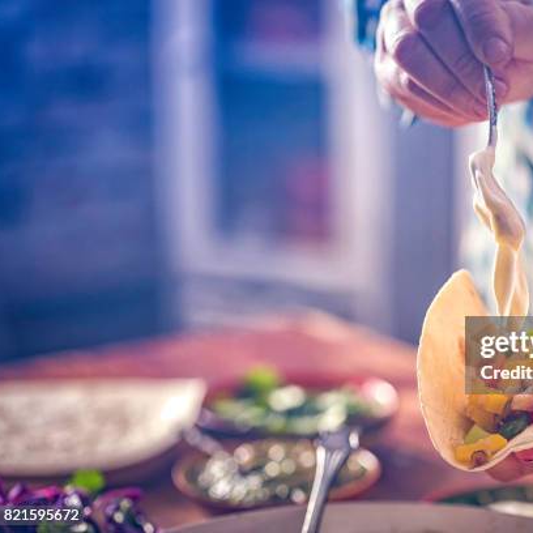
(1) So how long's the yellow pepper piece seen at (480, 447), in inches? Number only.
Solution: 1.2
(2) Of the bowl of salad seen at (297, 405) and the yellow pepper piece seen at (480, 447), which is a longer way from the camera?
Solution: bowl of salad
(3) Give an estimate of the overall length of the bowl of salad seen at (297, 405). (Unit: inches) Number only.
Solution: 5.9
